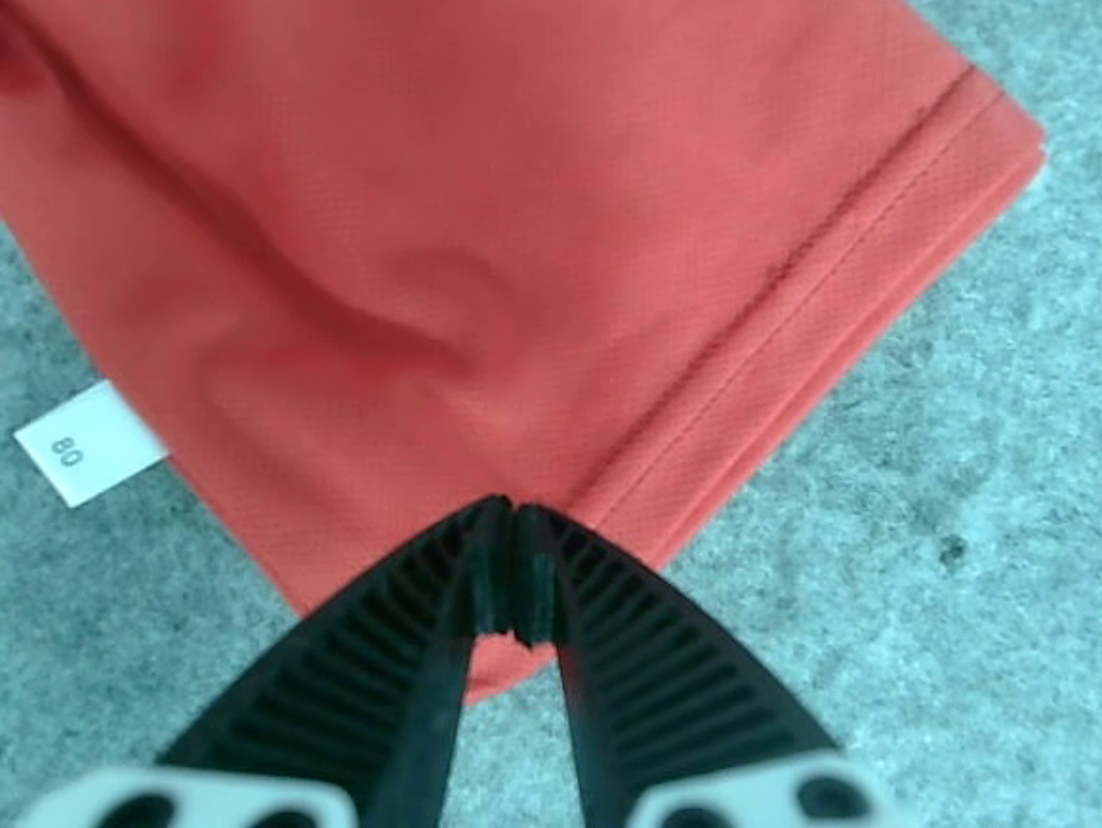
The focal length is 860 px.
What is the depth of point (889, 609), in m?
0.170
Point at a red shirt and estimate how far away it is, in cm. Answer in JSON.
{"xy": [477, 159], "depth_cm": 16.0}
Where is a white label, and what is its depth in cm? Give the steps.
Pixel: (88, 443)
Endpoints: (43, 472), (138, 416)
Size in the image = √((138 - 43)² + (472 - 416)²) = 110 px
True size ≈ 2.1 cm
Distance = focal length × true size / size in the image = 860 × 2.1 / 110 = 16.4 cm
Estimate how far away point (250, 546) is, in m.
0.156
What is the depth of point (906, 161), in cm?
15.5
